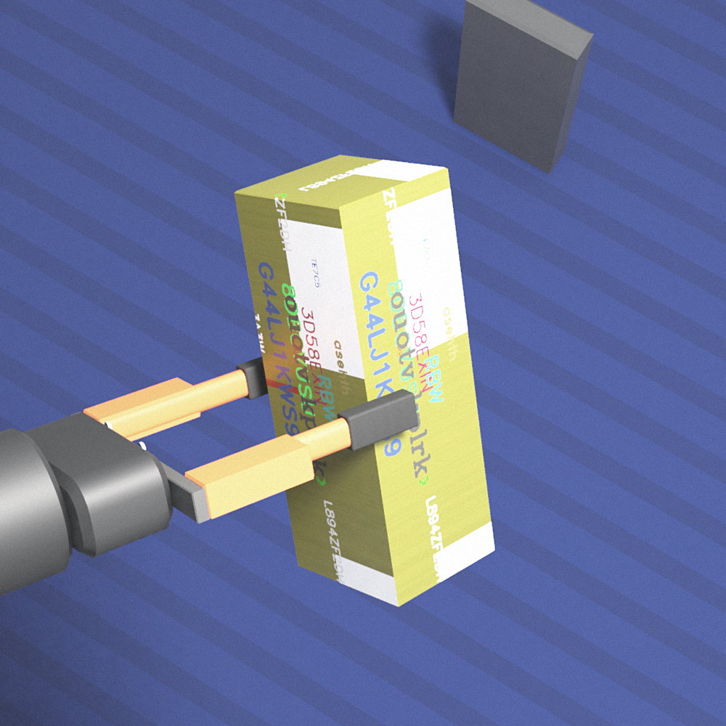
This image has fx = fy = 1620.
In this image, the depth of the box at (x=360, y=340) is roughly 0.70 m.
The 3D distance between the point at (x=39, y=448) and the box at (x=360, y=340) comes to 0.14 m.
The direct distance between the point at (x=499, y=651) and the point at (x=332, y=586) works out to 0.18 m.
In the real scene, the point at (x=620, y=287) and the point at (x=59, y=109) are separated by 0.66 m, point to point.
